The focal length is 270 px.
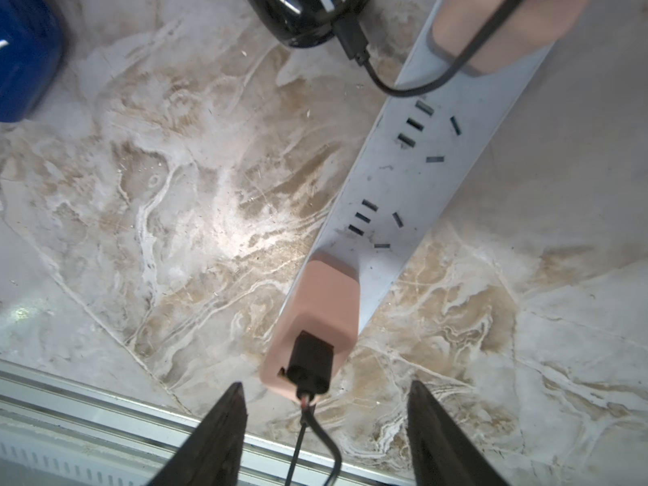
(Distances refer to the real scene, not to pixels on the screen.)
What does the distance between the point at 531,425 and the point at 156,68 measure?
1.013 ft

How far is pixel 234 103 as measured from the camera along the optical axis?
14.0 cm

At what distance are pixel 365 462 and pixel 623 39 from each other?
0.928 feet

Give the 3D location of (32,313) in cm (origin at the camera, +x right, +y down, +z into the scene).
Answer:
(-22.2, 5.0, 20.9)

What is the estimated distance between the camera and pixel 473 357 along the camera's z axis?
0.174 meters

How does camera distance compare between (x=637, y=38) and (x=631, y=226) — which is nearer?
(x=637, y=38)

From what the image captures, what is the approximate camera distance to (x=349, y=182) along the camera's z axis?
0.119 metres

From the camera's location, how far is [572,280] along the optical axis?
0.149 m

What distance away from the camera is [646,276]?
5.66 inches

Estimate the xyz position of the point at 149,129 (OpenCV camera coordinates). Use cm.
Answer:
(-9.6, -5.8, 15.0)

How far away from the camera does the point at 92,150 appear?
158 mm

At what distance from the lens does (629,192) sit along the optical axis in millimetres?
131

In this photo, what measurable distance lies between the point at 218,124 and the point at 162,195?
5.5cm

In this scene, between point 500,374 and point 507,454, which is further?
point 507,454

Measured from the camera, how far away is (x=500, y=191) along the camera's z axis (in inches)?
5.46

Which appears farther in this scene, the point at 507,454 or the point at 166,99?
the point at 507,454

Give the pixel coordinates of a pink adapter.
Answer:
[314, 320]
